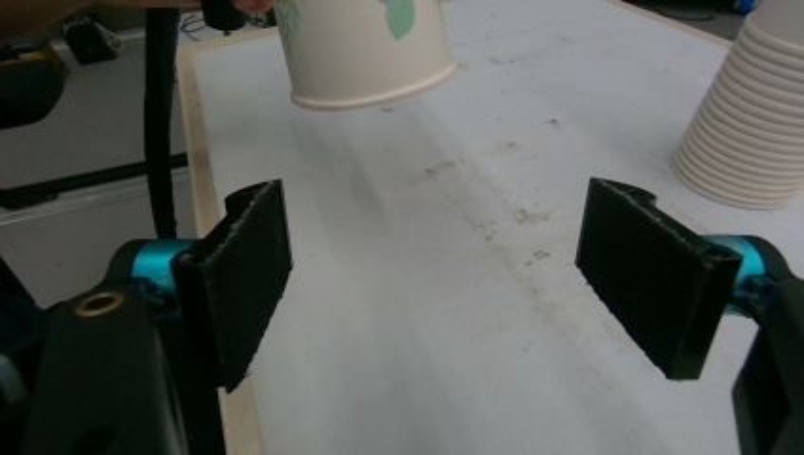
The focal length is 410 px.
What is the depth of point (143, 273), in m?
0.08
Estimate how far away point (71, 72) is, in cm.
192.1
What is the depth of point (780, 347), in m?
0.06
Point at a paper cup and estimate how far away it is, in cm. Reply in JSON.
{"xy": [366, 46], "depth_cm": 14.0}
